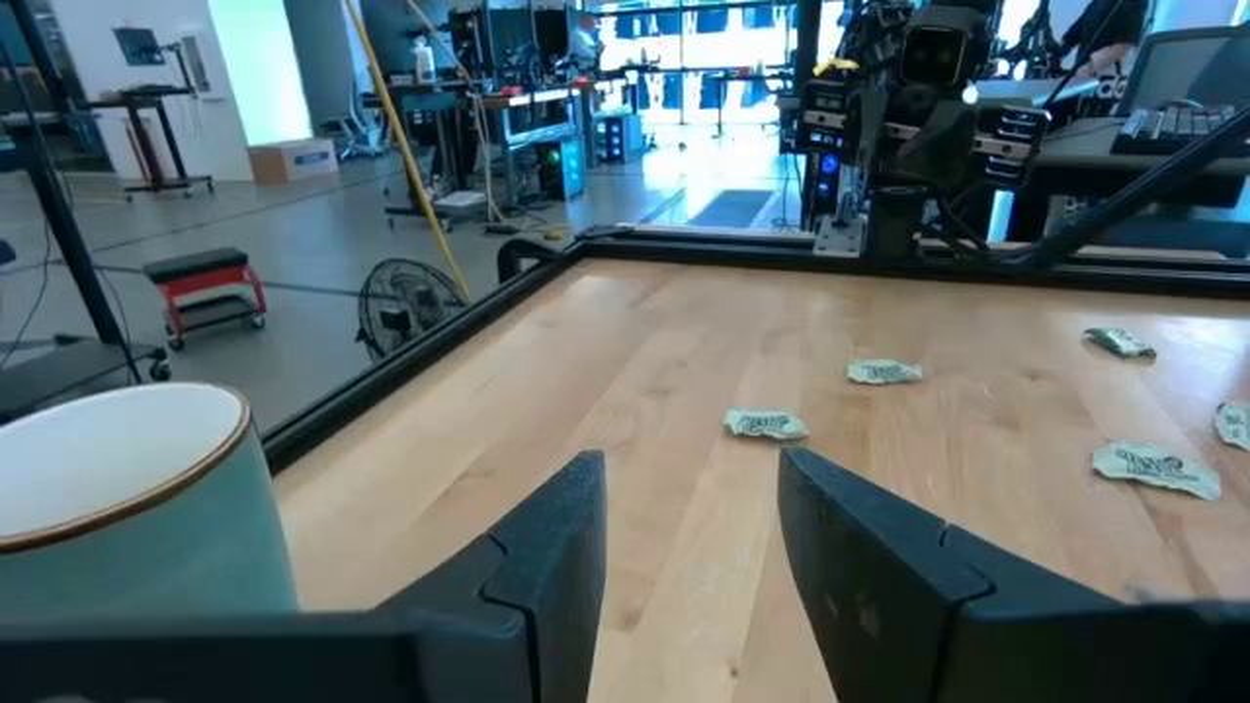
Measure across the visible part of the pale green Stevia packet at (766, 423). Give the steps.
True span ≈ 5.1 cm
Endpoints: (725, 418), (805, 428)
Span in pixels = √((805 - 725)² + (428 - 418)²) = 81 px
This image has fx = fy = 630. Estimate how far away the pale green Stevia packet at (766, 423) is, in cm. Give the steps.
Distance from the camera = focal length × true span / span in pixels = 630 × 5.1 / 81 = 39.7 cm
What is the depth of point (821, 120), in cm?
52.6
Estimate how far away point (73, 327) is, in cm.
268.2
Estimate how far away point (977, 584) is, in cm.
6.1
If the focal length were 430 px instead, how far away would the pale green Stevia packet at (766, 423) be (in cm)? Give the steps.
Distance from the camera = focal length × true span / span in pixels = 430 × 5.1 / 81 = 27.1 cm
